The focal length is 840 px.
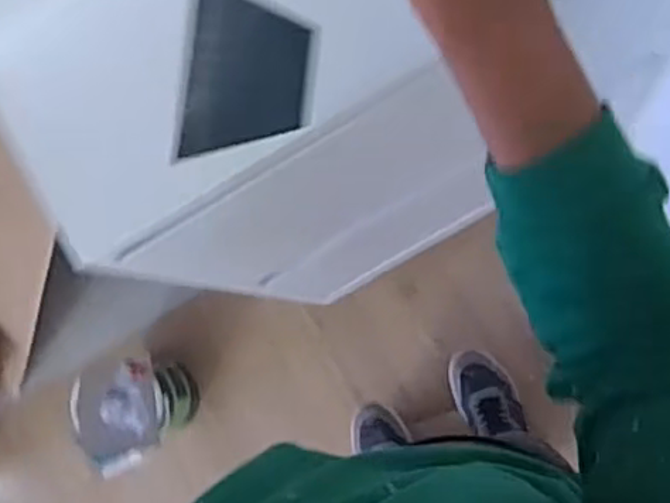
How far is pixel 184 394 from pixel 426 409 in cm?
51.9

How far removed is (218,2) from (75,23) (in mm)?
111

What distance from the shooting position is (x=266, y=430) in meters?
1.73

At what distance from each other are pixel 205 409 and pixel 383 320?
1.415ft

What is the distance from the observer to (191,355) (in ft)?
6.10

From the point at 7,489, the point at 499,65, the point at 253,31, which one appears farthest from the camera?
the point at 7,489

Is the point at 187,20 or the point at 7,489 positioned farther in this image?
the point at 7,489

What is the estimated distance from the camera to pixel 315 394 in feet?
5.58

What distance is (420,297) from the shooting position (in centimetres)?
180.4

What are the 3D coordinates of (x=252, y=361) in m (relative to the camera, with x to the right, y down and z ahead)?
(-0.167, 0.237, 1.801)

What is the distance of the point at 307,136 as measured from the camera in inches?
27.00

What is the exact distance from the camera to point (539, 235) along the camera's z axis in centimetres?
41.4

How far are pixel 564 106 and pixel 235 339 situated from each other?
1518 millimetres

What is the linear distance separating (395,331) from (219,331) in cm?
38.0

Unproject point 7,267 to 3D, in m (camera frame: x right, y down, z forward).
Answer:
(-0.637, 0.042, 1.775)

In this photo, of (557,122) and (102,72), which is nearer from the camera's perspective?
(557,122)

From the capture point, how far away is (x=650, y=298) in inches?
15.98

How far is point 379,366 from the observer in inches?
72.51

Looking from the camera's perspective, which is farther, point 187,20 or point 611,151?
point 187,20

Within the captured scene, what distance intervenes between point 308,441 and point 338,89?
113.5 centimetres

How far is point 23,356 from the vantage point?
176.7 centimetres

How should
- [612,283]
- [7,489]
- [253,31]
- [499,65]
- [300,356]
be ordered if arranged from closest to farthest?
[499,65] < [612,283] < [253,31] < [300,356] < [7,489]

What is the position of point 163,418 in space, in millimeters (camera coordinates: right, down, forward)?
(-330, 335, 1686)
